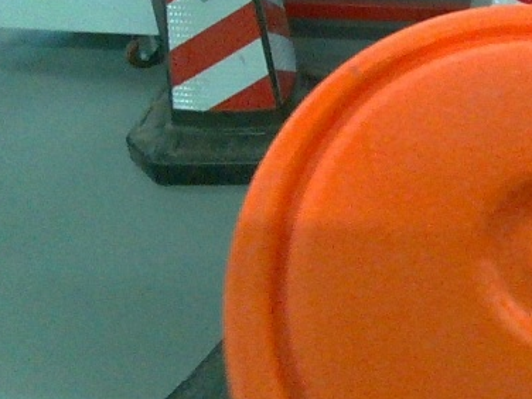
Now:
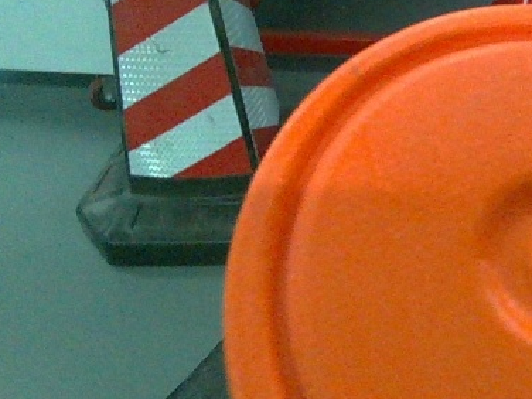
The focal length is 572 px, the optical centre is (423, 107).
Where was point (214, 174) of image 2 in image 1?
[244, 108]
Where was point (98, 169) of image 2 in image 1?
[142, 110]
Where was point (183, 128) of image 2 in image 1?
[219, 66]
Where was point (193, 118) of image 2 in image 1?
[227, 57]
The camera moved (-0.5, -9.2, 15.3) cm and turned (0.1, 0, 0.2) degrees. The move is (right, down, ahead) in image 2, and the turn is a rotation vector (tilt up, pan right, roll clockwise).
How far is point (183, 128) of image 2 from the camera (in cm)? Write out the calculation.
Match in image 1: (219, 66)
Lens distortion: small
Corrected for the turn = (219, 66) rotated by (-0.1, 0, -0.2) degrees = (219, 68)
Shift in y = 68 - 128 = -60 px
Pixels from centre = 68 - 107 = -39 px
Depth = (focal length * move down - pixels from centre * move ahead) / shift = (572 * (-9.2) - (-39) * 15.3) / (-60) = (-5262.4 - (-596.7)) / (-60) = -4665.7 / (-60) = 77.8 cm
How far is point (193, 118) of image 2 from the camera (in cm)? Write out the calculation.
Match in image 1: (227, 57)
Lens distortion: small
Corrected for the turn = (227, 57) rotated by (-0.1, 0, -0.2) degrees = (227, 59)
Shift in y = 59 - 118 = -59 px
Pixels from centre = 59 - 107 = -48 px
Depth = (focal length * move down - pixels from centre * move ahead) / shift = (572 * (-9.2) - (-48) * 15.3) / (-59) = (-5262.4 - (-734.4)) / (-59) = -4528 / (-59) = 76.7 cm
